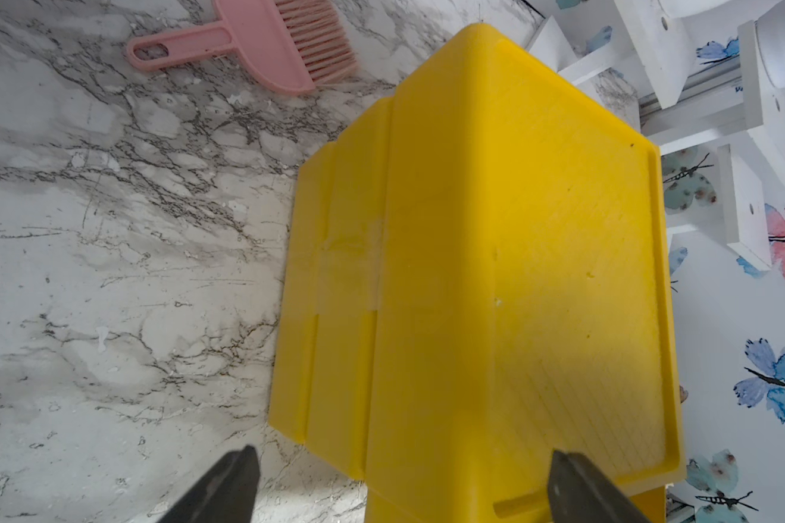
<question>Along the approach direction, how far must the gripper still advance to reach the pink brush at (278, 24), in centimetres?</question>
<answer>33.6 cm</answer>
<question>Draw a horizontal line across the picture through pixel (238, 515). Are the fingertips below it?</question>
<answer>no</answer>
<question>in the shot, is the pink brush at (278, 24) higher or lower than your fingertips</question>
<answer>higher</answer>
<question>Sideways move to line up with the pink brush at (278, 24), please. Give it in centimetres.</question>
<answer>left by 10.9 cm</answer>
